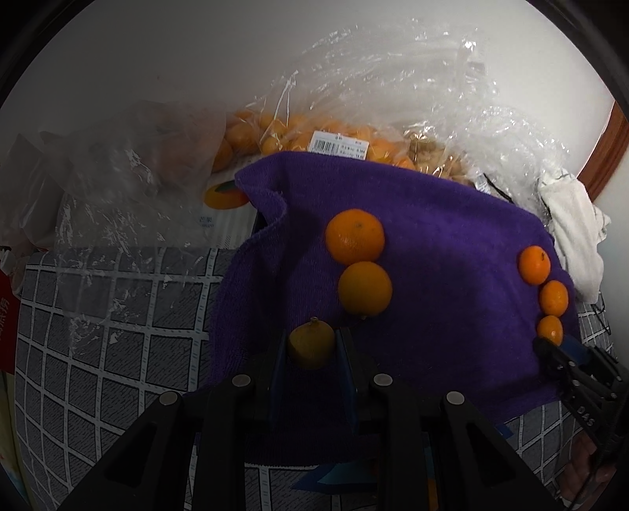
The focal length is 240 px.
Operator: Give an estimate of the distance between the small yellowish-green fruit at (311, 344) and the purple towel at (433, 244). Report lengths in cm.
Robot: Roughly 15.0 centimeters.
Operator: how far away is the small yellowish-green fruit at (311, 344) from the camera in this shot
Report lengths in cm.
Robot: Roughly 10.5 centimeters.
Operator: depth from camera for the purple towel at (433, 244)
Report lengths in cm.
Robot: Roughly 19.3 centimeters.
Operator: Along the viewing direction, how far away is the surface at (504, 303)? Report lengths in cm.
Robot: Roughly 17.0 centimeters.
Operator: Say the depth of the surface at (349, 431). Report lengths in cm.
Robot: Roughly 9.6 centimeters.
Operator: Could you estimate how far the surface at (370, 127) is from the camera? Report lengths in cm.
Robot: Roughly 23.0 centimeters.
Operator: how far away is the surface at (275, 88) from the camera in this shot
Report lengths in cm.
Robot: Roughly 19.8 centimeters.
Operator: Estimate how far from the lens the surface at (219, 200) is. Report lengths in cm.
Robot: Roughly 20.1 centimeters.
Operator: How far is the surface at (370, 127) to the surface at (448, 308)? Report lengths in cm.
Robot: Roughly 20.5 centimeters.
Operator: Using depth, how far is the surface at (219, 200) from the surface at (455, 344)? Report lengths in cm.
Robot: Roughly 22.9 centimeters.
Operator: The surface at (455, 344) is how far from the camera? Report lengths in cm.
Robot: Roughly 14.9 centimeters.
